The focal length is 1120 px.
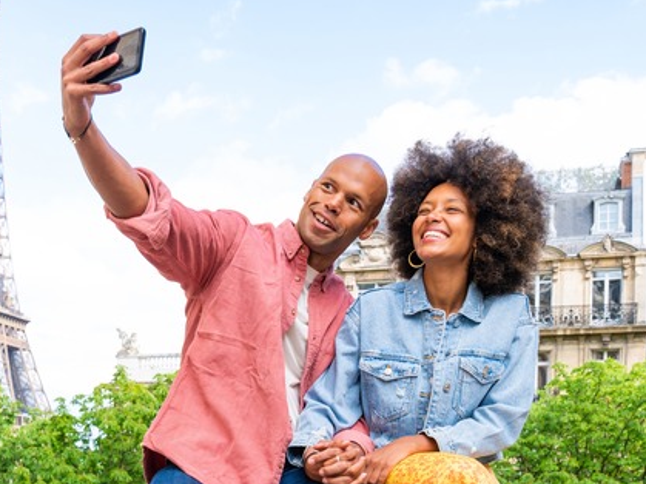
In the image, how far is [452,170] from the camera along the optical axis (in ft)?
12.7

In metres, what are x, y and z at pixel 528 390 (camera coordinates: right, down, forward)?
(0.65, 0.47, 3.55)

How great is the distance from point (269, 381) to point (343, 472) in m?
0.37

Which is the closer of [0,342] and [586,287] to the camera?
[586,287]

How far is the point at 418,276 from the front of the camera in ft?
12.4

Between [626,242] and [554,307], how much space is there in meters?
3.13

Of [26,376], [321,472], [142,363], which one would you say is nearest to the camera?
[321,472]

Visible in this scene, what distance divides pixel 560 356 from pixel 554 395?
793cm

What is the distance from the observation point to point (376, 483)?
336cm

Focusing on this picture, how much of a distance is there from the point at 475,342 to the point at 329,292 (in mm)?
521

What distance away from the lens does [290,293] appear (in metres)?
3.56

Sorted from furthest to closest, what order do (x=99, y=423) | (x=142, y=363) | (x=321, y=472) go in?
(x=142, y=363) > (x=99, y=423) > (x=321, y=472)

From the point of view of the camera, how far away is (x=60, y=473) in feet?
83.9

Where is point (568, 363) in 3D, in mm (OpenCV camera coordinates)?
(7843, 3871, 35867)

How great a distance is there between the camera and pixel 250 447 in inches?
133

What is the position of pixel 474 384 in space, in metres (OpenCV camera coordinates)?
(0.48, 0.45, 3.53)

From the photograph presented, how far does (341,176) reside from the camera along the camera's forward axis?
3639 millimetres

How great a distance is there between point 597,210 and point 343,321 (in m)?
35.4

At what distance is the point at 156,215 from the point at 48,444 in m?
25.8

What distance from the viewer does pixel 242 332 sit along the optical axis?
3446 millimetres

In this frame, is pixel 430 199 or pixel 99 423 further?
pixel 99 423

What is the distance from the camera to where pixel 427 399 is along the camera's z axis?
11.6ft

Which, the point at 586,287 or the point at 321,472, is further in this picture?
the point at 586,287
